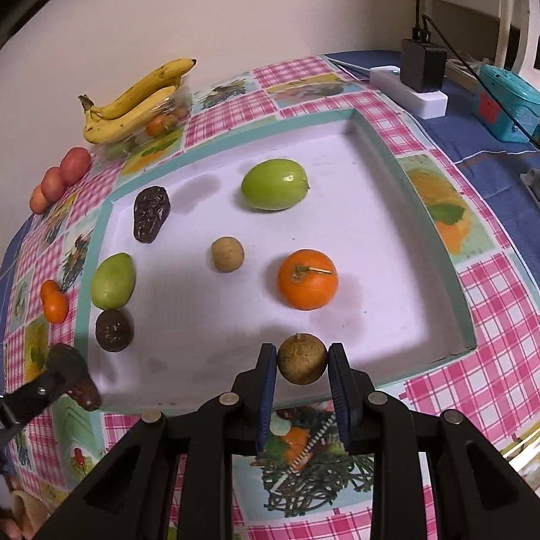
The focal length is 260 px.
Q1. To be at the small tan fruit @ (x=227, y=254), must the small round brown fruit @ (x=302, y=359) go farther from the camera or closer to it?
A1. farther

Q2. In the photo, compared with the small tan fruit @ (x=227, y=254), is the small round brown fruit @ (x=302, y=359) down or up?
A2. down

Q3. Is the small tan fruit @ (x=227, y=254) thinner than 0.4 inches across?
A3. no

